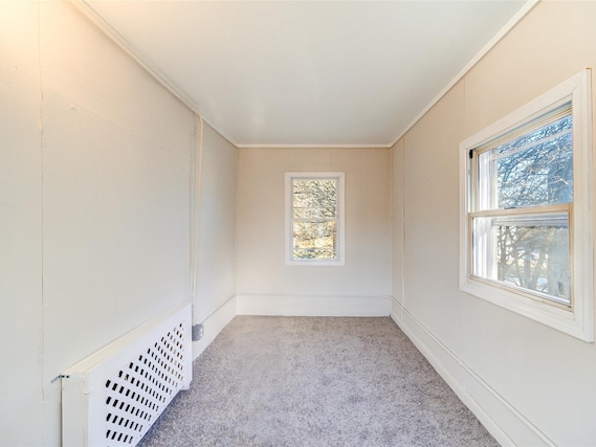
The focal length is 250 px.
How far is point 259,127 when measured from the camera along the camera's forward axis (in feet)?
9.91

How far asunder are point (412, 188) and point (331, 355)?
78.2 inches

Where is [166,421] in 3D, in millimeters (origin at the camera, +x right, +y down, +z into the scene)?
(-881, 1329, 1746)

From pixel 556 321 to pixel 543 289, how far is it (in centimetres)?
19

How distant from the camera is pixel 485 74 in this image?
5.19 feet

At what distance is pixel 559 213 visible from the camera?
1.17 m

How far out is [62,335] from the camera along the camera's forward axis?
1.22 m

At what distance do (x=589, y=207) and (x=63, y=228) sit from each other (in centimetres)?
229

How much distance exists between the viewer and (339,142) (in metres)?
3.53

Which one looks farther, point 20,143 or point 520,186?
point 520,186

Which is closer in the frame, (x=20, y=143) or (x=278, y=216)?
(x=20, y=143)

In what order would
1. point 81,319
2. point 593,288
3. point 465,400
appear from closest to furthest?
point 593,288
point 81,319
point 465,400

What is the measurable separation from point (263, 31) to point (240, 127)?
1.62 metres

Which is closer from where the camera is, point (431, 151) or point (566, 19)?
point (566, 19)

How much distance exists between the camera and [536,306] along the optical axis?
1.24 metres

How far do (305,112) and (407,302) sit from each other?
2.44 meters

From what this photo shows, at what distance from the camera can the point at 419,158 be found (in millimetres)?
2632

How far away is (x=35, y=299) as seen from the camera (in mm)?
1118

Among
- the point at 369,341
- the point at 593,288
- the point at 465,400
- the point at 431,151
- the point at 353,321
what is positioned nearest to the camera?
the point at 593,288

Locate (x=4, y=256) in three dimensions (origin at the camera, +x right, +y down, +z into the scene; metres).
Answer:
(-1.11, 0.13, 1.02)

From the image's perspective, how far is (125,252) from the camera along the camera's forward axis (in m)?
1.61

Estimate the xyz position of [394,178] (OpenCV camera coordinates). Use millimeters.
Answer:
(1337, -620, 3455)

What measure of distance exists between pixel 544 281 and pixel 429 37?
59.2 inches
